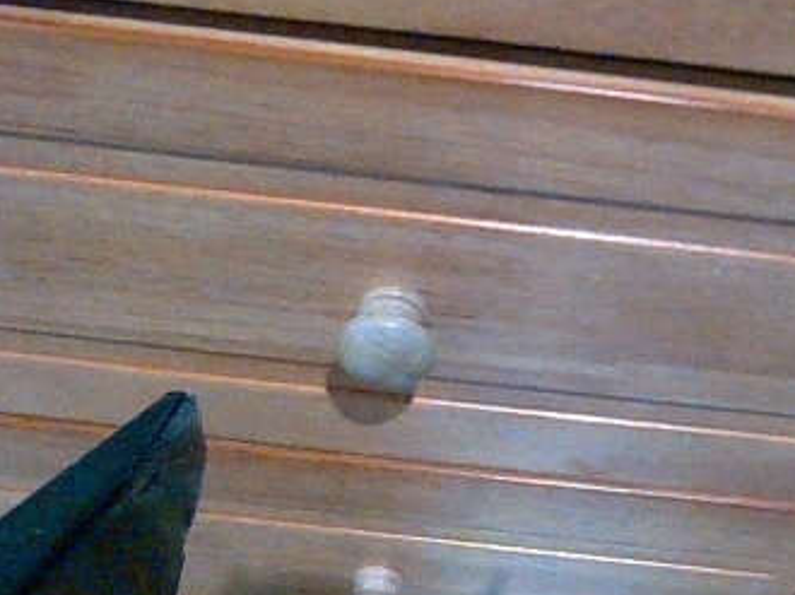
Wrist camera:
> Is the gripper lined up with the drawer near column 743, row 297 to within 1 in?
no
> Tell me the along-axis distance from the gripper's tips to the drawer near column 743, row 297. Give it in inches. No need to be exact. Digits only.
4
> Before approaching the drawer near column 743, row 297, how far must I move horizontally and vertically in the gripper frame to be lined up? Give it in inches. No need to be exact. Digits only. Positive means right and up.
[2, -2]
